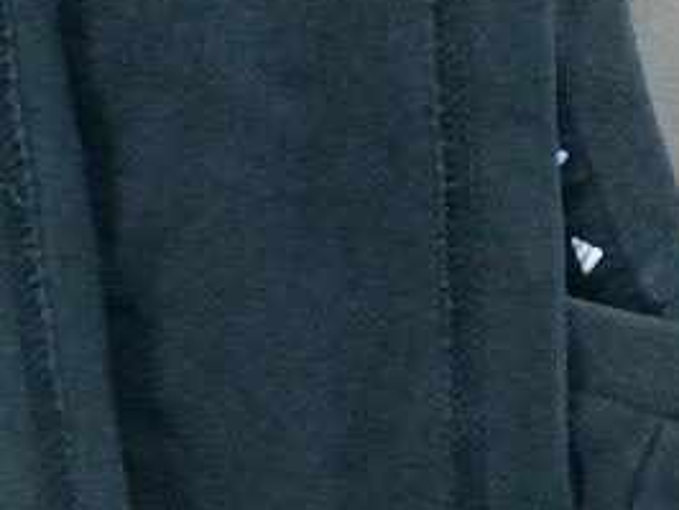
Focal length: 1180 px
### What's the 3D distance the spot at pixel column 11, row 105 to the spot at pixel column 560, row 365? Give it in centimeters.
Around 10.2 centimeters, point to point.

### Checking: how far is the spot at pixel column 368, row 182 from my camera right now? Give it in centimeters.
19.8 centimeters or so.

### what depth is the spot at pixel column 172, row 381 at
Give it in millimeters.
Close to 203 millimeters.

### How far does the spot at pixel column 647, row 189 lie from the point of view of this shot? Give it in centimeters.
19.6 centimeters or so.

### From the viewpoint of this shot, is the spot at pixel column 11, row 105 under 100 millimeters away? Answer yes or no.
no

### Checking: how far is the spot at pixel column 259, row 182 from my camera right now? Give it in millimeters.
202 millimeters.

